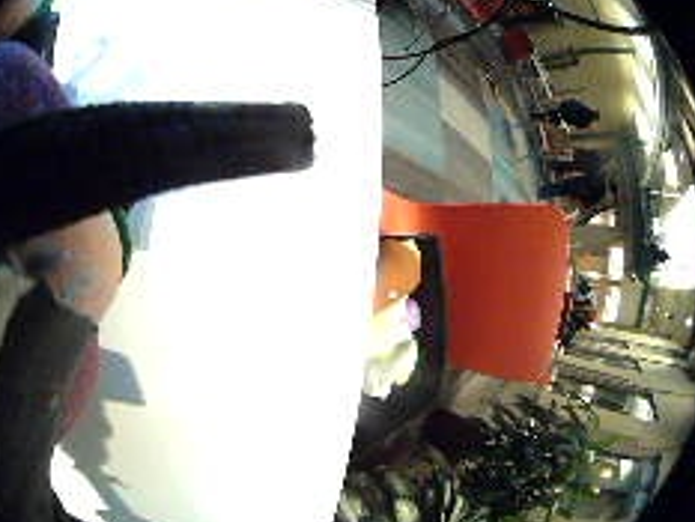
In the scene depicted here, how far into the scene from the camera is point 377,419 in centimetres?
40.3

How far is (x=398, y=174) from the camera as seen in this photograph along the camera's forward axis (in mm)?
1156

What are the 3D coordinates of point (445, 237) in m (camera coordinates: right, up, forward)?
(0.216, 0.052, 0.475)

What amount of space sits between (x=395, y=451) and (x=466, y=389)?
1.115 m

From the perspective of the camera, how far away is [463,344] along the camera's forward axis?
446 mm

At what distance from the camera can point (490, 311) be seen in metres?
0.409

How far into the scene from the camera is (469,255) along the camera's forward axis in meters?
0.440

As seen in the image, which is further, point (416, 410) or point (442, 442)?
point (442, 442)

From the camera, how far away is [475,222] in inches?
16.77

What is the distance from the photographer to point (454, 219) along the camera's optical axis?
45.7cm

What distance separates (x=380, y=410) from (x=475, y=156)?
2.043 metres

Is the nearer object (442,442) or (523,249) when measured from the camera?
(523,249)

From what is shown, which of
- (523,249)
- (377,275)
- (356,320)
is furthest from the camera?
(523,249)

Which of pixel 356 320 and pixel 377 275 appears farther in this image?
pixel 377 275

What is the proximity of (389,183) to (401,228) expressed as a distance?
70.5 centimetres

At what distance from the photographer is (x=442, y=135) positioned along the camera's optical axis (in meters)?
1.432

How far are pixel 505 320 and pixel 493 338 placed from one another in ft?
0.145

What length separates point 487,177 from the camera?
70.70 inches

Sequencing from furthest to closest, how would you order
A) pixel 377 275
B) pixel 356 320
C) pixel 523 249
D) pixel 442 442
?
pixel 442 442, pixel 523 249, pixel 377 275, pixel 356 320

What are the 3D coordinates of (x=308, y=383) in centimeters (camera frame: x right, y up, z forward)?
(-2.6, -8.8, 14.8)

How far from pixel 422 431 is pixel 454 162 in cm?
222.7

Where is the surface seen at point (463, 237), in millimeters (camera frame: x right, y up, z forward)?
(244, 49, 447)

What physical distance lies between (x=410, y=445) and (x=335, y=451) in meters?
2.224
